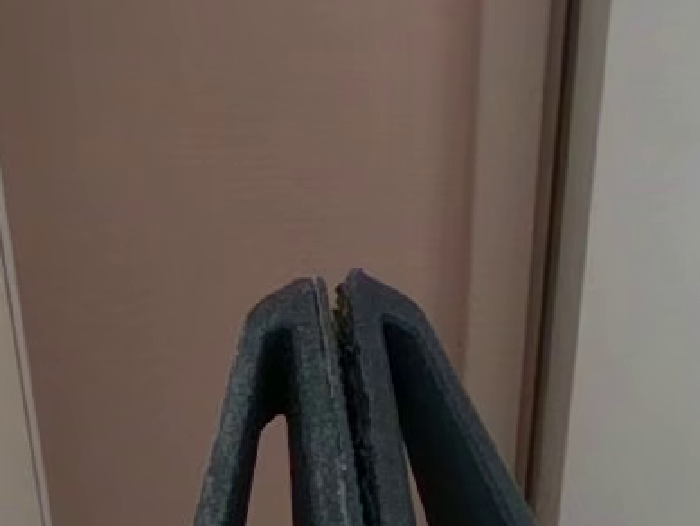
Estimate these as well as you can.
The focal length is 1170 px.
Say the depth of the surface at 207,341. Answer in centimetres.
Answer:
63.8 centimeters
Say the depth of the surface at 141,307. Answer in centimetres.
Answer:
62.2 centimeters
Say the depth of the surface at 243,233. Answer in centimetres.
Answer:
61.4 centimeters
